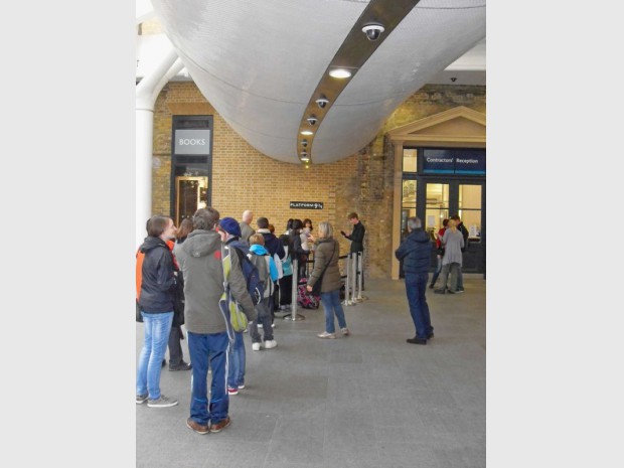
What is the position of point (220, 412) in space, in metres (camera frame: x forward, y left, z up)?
(4.12, 0.72, -1.40)

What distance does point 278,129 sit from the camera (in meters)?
9.27

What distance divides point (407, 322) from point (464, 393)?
3.51 m

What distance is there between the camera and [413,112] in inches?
583

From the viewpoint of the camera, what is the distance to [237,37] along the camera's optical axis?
4.57m

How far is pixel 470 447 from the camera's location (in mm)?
3826

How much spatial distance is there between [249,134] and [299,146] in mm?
1080

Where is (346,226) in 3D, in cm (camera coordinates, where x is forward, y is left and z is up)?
(1452, -96, 20)

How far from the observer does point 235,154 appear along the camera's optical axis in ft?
48.5

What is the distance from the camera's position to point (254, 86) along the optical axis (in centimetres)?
632

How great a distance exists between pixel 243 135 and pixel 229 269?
8065 mm

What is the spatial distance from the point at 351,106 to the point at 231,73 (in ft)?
6.50

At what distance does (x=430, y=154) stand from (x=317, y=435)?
40.2 feet

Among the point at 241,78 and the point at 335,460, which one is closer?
the point at 335,460

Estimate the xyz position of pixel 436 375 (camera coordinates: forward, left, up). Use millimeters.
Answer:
(5637, -1338, -1528)

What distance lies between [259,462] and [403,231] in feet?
38.8

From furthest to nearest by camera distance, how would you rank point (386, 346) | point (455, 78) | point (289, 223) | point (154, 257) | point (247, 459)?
point (455, 78) > point (289, 223) > point (386, 346) > point (154, 257) > point (247, 459)

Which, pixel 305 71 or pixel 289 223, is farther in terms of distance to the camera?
pixel 289 223

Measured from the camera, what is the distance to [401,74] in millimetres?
5652

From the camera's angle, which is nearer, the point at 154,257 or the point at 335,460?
the point at 335,460

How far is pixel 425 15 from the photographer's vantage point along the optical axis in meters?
3.92

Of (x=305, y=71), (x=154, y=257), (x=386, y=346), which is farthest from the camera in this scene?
(x=386, y=346)

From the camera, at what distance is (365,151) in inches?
580
